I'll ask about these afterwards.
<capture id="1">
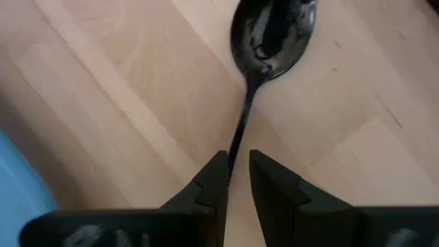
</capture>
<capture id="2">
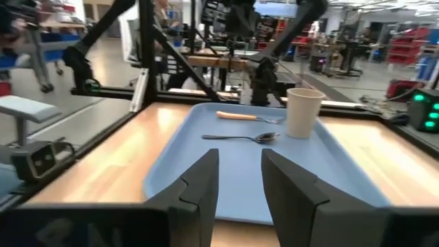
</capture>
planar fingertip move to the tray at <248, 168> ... right by 4.1 centimetres, down by 16.3 centimetres
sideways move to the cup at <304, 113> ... right by 17.6 centimetres
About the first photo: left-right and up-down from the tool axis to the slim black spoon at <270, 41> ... right by 1.3 centimetres, up by 5.4 centimetres
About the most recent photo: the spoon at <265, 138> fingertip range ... 40.5 centimetres
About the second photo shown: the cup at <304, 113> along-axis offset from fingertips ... 36.6 centimetres
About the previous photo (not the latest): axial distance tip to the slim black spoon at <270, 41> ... 1.3 centimetres
